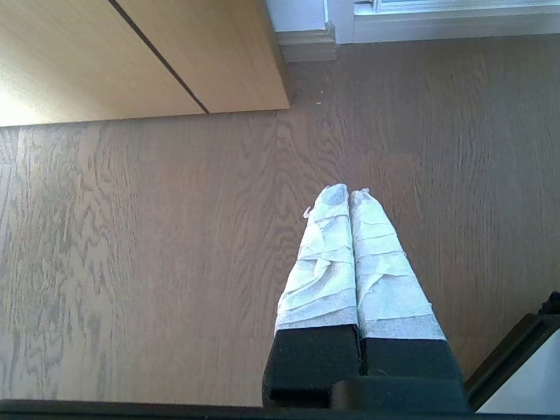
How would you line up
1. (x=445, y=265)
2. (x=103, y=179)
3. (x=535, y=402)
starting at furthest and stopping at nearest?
(x=103, y=179), (x=445, y=265), (x=535, y=402)

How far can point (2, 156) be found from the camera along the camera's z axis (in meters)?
0.813

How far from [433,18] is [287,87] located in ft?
0.969

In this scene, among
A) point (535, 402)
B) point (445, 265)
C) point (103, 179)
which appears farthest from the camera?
point (103, 179)

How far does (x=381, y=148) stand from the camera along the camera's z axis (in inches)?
27.76

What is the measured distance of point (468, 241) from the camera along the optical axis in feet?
2.143

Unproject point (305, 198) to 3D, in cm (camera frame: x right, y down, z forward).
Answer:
(5.0, -2.2, 70.8)

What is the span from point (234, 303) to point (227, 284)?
36 mm

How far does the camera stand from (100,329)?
726 mm

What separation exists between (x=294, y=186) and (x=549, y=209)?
1.511 feet

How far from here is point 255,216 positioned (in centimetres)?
71.7

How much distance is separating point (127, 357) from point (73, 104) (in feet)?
1.531

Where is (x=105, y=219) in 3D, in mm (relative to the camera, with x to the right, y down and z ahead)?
(-335, 19, 760)

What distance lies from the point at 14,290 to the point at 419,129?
0.834m

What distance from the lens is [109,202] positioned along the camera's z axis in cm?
76.4

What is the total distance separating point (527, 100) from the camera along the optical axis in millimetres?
678

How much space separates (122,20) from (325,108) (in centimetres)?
37.9

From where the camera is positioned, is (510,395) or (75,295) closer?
(510,395)

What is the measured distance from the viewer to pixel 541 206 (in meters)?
0.643

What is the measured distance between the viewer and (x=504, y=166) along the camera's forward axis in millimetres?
665

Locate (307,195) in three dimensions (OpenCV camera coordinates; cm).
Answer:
(5.2, -2.7, 70.9)

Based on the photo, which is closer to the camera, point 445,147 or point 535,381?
point 535,381

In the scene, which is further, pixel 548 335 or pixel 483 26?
pixel 483 26
